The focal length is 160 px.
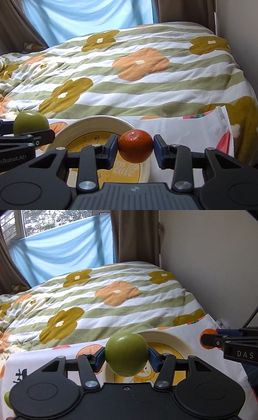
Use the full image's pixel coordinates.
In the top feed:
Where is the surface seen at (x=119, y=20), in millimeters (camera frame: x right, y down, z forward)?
(-88, -784, 1383)

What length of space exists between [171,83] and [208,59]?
0.759 ft

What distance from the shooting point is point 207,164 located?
0.08 m

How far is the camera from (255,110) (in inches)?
17.20

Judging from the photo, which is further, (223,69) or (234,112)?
(223,69)

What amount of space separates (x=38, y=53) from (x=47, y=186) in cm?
151.2

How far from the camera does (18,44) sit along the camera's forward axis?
4.814 ft

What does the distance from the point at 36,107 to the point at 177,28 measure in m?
0.99

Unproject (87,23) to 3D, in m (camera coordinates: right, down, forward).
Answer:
(-0.401, -0.779, 1.406)

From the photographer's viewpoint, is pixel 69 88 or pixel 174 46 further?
pixel 174 46

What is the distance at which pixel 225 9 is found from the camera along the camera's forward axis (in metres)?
0.83

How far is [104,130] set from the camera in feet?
1.01

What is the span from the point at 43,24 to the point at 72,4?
399mm

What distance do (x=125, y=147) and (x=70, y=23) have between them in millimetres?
1635

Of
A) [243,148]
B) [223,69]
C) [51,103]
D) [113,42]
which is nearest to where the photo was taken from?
[243,148]

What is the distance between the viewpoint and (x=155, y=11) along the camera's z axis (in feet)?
4.09

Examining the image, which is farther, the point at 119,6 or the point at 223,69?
the point at 119,6

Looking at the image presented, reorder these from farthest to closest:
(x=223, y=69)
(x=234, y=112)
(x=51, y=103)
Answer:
(x=51, y=103), (x=223, y=69), (x=234, y=112)

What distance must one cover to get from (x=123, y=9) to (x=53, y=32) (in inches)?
31.06

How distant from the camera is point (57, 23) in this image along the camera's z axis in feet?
4.60

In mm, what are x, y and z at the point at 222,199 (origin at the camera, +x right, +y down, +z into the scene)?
(33, 34, 44)

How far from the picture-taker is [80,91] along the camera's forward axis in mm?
731

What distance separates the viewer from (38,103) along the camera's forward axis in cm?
77.6
